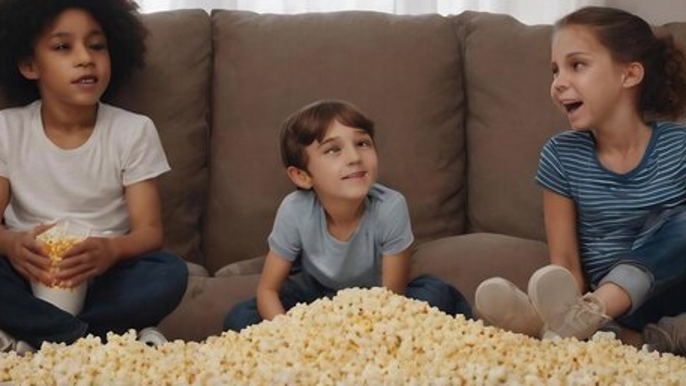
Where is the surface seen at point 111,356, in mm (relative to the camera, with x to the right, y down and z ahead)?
(-383, 271, 1954)

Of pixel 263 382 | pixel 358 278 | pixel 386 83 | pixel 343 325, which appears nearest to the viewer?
pixel 263 382

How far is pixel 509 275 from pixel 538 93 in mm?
617

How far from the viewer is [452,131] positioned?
10.1 feet

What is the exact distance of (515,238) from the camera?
111 inches

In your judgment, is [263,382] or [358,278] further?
[358,278]

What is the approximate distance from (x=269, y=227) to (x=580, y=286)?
2.68ft

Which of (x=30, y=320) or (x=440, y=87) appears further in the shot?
(x=440, y=87)

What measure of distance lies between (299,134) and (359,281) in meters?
0.35

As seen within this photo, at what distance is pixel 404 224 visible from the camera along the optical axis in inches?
101

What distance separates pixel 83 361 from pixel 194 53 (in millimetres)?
1302

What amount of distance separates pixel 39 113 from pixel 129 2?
36 centimetres

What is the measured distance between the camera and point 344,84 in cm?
304

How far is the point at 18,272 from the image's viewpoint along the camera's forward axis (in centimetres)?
252

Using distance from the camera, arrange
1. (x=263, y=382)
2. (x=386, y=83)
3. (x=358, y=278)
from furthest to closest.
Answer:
(x=386, y=83)
(x=358, y=278)
(x=263, y=382)

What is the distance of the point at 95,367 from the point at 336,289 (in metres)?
0.83

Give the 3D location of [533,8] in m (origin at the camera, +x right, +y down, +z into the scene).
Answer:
(0.62, -0.60, 3.86)

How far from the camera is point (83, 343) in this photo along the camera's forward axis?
2128mm

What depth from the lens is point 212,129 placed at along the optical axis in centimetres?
309

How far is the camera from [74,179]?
2.71 metres

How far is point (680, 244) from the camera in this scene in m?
2.32

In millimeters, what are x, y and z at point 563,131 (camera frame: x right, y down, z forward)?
(553, -154, 2979)

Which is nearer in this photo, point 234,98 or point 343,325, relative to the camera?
point 343,325
